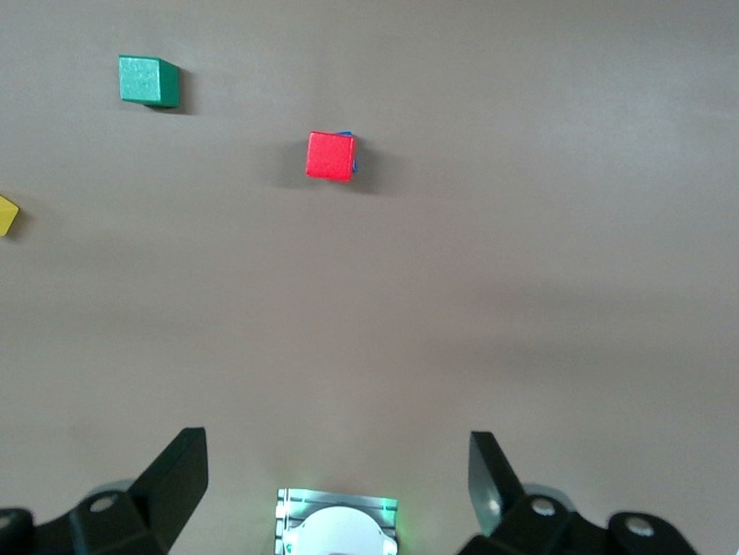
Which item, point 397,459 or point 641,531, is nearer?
point 641,531

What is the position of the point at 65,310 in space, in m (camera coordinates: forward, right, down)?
(0.643, -0.446, 0.045)

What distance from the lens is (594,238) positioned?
60.7 centimetres

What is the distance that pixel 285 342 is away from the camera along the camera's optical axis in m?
0.65

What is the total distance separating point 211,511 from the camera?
0.73 metres

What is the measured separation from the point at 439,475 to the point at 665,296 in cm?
42.7

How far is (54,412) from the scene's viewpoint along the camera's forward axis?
2.247ft

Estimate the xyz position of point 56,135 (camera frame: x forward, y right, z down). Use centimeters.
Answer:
(58.3, -41.7, -18.9)

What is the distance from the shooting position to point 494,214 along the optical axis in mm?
601

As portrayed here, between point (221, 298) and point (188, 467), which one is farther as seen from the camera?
point (221, 298)

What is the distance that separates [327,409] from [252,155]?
15.05 inches

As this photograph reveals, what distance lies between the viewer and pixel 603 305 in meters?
0.63

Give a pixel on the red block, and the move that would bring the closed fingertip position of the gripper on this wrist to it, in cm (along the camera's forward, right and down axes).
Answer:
(330, 155), offset (33.0, -3.5, -19.6)

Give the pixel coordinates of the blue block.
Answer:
(345, 133)

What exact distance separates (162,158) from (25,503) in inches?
24.27

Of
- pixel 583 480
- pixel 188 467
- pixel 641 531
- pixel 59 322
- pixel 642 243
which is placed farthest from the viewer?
pixel 583 480

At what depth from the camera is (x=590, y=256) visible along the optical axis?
0.61m

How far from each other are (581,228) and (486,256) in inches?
5.20

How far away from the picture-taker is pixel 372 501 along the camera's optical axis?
0.72m
